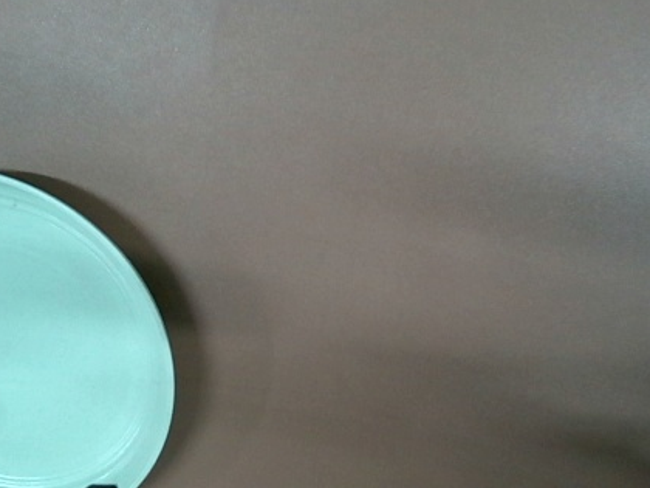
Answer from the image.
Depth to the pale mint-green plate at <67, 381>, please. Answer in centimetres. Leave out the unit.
31.4
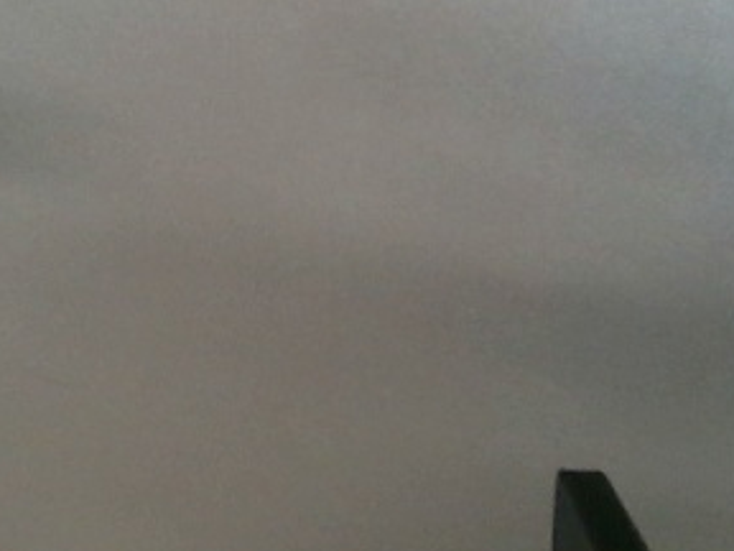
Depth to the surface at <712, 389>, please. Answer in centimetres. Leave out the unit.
40.6
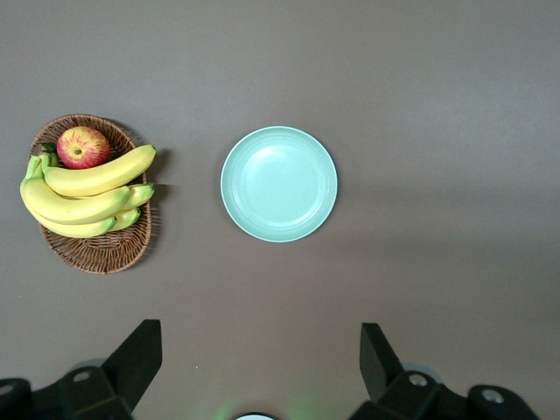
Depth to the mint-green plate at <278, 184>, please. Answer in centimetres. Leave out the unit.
59.6
